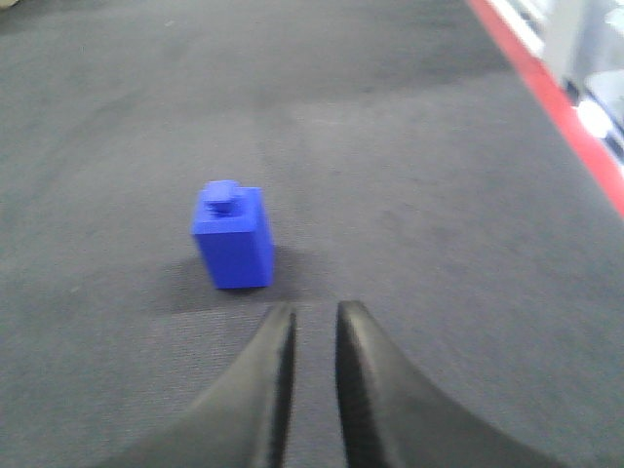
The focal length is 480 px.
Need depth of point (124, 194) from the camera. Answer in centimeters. 47.3 centimeters.
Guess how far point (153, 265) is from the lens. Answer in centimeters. 40.7 centimeters.
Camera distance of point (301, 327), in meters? 0.355 meters.
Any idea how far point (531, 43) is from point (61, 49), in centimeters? 64.5 centimeters.
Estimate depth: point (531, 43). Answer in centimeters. 61.0 centimeters.
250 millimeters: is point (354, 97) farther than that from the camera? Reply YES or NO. YES.
